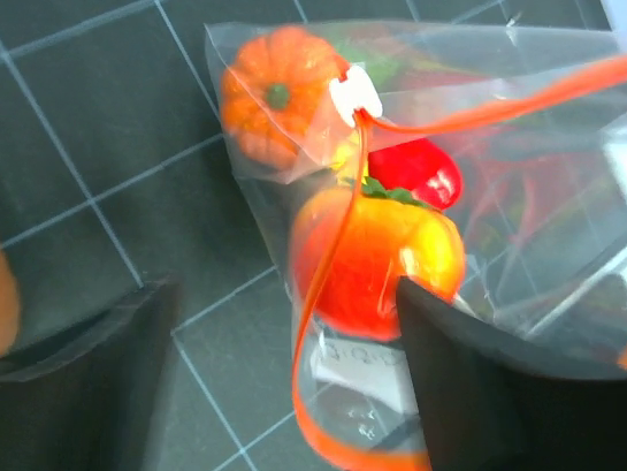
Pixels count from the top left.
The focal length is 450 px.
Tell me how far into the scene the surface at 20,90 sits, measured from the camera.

28.8 centimeters

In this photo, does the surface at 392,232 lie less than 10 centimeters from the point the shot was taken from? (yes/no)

no

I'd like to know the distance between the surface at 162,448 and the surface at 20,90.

26.6 centimeters

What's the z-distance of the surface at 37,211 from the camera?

29.2 centimeters

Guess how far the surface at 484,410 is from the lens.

8.2 centimeters

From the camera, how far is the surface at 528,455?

6.9 centimeters

